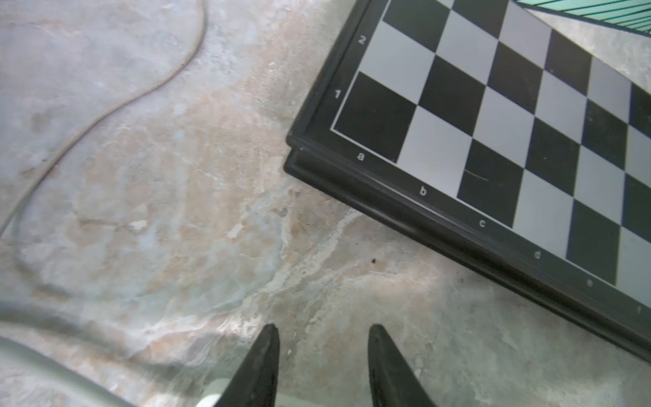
Q1. How far does the camera sit from the black-and-white chessboard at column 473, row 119? (Unit: cm) No need to be exact.
A1. ~13cm.

Q2. To aim the TCP right at the black-and-white chessboard, is that up or down in the image?
A2. Up.

Q3. How much lateral travel brings the tool tip in line with the black-and-white chessboard? (Unit: cm) No need to be exact.
A3. Right by 9cm.

